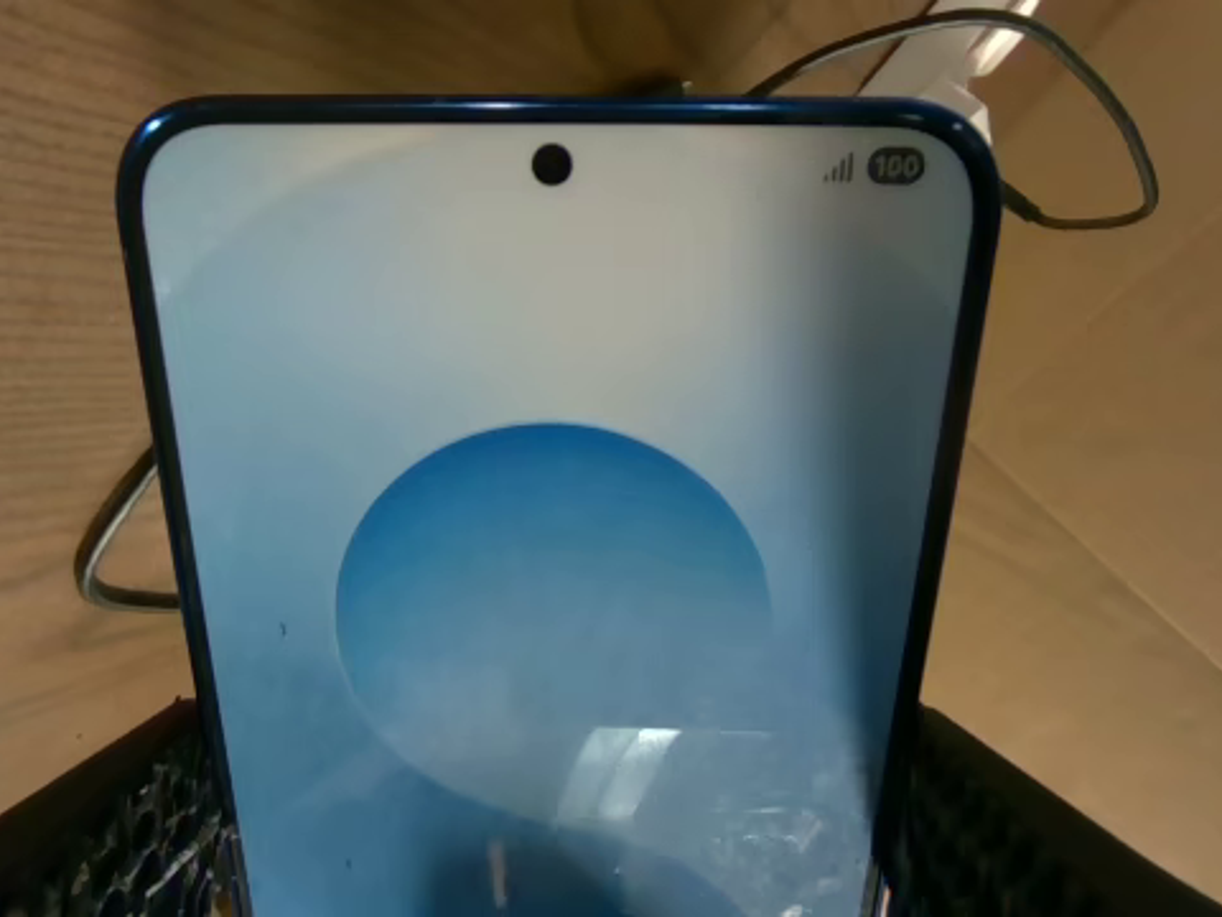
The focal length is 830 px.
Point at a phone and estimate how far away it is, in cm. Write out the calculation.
Location: (561, 340)
Opposite edges: (167, 506), (949, 509)
Span in the image = √((949 - 167)² + (509 - 506)²) = 782 px
Physical span ≈ 7.3 cm
Depth = focal length × physical span / span in the image = 830 × 7.3 / 782 = 7.7 cm
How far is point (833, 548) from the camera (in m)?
0.077
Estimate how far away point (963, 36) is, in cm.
36.1
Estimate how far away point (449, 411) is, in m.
0.075
